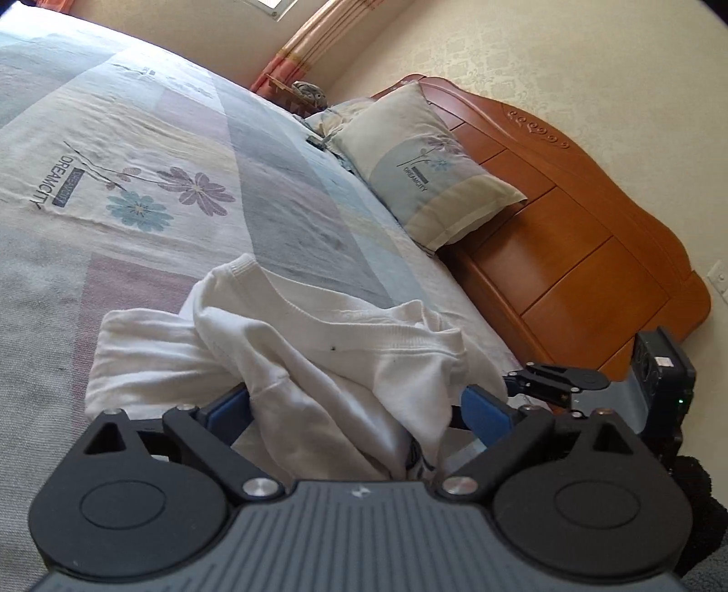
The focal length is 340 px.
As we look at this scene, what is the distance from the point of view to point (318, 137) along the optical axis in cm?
127.5

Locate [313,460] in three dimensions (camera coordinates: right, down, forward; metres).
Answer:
(-0.020, 0.065, 0.133)

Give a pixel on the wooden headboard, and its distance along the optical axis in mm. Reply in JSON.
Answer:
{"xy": [568, 218], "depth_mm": 852}

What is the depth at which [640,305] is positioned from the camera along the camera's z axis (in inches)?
26.39

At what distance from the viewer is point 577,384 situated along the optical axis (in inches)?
9.42

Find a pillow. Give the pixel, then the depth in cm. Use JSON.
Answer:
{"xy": [427, 168], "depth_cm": 90.9}

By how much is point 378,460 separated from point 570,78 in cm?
161.1

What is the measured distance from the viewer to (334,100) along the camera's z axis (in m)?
2.13

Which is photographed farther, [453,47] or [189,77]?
[453,47]

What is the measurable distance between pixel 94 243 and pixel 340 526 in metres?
0.26

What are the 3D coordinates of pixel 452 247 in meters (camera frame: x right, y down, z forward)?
(0.283, -0.183, 1.008)

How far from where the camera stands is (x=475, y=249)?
98.4cm

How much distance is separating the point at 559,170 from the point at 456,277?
52.4 cm

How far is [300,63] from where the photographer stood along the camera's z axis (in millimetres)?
1839

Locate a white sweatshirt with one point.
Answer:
[291,345]

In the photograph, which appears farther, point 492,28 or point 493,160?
point 492,28

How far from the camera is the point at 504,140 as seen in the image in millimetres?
1074

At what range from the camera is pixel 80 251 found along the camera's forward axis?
0.18m

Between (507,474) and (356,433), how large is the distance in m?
0.09

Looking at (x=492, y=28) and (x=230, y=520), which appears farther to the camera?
(x=492, y=28)
